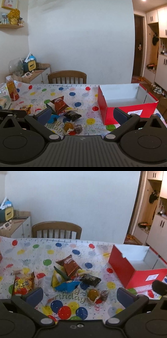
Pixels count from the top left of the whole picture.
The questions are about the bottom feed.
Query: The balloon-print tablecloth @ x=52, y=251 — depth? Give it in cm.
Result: About 60.7cm.
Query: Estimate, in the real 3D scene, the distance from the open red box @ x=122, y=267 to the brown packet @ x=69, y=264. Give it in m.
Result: Just about 0.225m.
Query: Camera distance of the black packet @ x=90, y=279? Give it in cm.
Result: Around 43.1cm.
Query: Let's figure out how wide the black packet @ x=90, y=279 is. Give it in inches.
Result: Close to 1.6in.
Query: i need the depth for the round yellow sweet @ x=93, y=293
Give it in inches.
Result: 14.9in from the camera.
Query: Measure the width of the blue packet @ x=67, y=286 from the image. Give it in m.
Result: About 0.039m.
